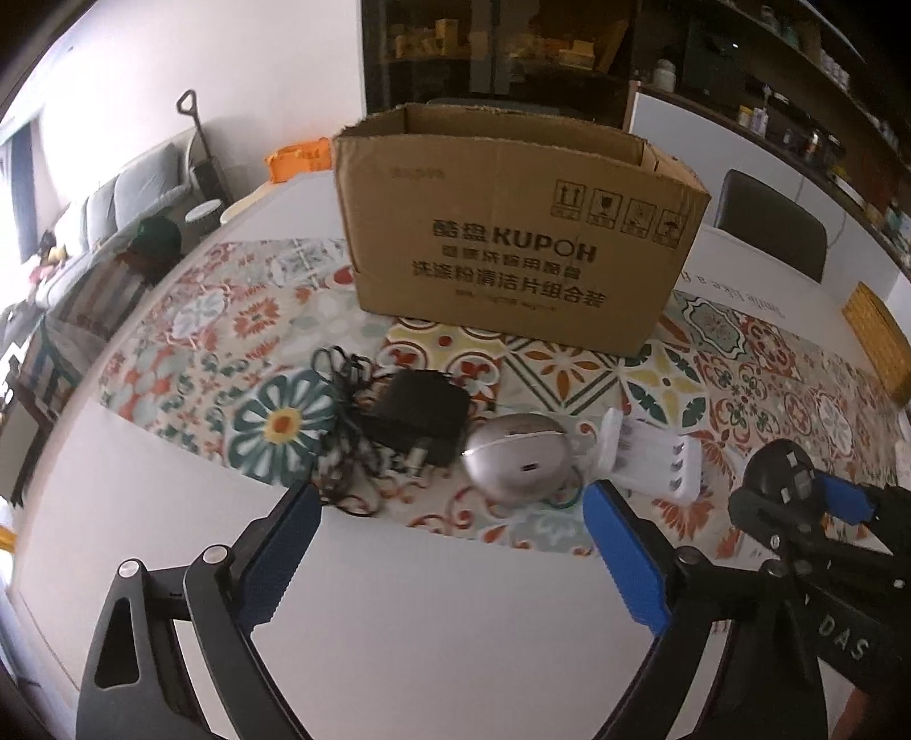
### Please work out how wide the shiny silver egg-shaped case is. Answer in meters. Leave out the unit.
0.061

